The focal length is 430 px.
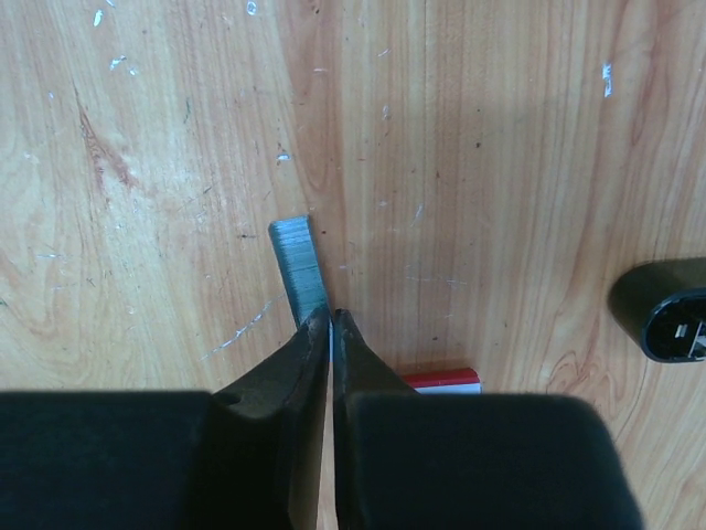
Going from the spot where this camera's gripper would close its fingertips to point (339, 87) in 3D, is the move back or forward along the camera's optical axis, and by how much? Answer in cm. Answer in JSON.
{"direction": "back", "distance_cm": 2.7}

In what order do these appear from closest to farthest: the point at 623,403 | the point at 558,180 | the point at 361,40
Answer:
the point at 361,40
the point at 558,180
the point at 623,403

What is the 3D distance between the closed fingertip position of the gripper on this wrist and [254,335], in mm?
29

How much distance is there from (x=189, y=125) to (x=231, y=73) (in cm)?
1.9

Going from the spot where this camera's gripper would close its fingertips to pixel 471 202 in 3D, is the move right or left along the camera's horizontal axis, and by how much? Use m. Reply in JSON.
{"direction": "right", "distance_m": 0.046}

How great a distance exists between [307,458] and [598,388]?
0.483 ft

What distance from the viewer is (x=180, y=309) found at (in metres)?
0.15

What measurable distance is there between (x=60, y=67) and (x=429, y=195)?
0.364 ft

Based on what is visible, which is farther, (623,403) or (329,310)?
(623,403)

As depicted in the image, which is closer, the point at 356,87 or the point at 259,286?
the point at 356,87

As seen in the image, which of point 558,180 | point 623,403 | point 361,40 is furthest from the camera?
point 623,403

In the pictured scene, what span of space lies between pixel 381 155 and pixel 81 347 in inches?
4.91

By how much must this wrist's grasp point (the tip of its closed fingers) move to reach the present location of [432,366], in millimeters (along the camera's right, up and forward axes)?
(38, -20, 16)

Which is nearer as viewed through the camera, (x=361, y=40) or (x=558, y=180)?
(x=361, y=40)

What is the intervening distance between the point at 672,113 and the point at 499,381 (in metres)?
0.11

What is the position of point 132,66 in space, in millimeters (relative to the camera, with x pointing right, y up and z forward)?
(-59, 53, 116)

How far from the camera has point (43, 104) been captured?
0.12 metres

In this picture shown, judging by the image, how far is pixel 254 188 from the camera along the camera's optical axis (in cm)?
13.2

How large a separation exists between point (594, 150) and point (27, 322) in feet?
0.65

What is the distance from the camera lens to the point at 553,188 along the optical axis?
0.453 ft

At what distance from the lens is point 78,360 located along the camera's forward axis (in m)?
0.15

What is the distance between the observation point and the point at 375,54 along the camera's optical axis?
0.390 ft

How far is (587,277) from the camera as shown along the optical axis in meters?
0.15

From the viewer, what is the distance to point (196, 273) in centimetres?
14.3

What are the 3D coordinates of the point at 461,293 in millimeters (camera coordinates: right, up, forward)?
(40, -11, 152)

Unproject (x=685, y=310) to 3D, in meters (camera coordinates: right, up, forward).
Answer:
(0.102, -0.015, 0.129)

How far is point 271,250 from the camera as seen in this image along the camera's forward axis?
0.463ft
